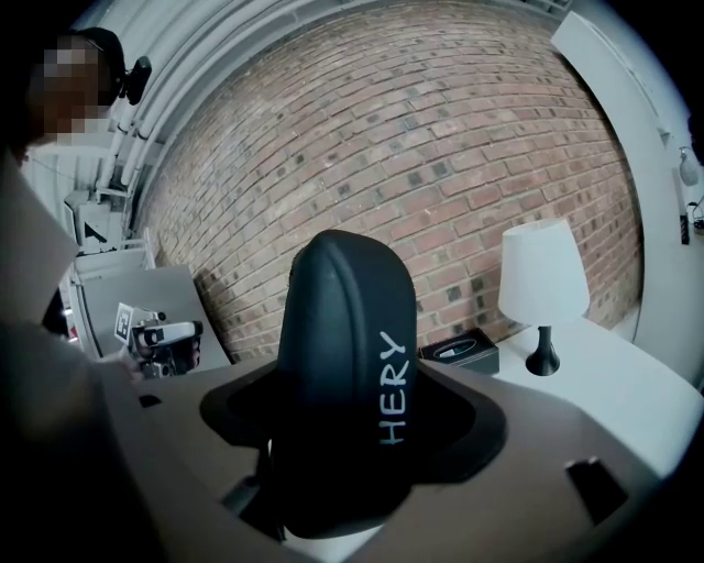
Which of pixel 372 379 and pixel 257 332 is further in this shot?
pixel 257 332

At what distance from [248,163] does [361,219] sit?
1.758 feet

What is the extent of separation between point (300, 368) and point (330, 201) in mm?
502

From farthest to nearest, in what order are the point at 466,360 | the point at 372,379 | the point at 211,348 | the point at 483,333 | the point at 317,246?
the point at 211,348
the point at 483,333
the point at 466,360
the point at 317,246
the point at 372,379

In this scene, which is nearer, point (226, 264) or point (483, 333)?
point (483, 333)

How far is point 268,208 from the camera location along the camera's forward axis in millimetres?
539

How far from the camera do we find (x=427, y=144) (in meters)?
0.39

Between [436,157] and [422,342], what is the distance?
0.58 metres

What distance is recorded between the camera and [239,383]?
6.0 centimetres

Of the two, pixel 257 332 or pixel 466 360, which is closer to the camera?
pixel 466 360

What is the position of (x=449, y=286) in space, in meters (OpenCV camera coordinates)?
(0.295, 0.023, 0.457)

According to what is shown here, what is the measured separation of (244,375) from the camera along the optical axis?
0.222ft

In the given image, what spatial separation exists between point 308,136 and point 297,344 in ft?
2.15

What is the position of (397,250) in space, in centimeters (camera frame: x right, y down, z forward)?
(13.6, -8.5, 47.2)

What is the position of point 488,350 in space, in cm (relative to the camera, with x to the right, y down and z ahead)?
(35.3, 18.4, 33.4)

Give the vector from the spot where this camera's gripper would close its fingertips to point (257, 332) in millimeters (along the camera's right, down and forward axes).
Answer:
(-409, 187, 555)

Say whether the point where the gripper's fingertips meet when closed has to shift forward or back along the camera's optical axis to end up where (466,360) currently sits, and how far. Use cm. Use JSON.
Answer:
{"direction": "forward", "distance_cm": 24.4}

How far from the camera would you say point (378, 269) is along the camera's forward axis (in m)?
0.10

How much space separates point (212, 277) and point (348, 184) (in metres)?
0.76

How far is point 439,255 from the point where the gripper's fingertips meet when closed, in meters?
0.45

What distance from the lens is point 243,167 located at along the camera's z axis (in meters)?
0.53

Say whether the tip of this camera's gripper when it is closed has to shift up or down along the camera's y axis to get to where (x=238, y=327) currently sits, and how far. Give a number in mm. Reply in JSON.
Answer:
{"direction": "down", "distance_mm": 180}

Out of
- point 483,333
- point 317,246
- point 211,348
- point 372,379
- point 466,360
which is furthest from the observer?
point 211,348

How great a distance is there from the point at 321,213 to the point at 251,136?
1.657ft

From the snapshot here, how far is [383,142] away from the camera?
1.367 feet

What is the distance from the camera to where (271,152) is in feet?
1.63

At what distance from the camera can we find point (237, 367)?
0.07 metres
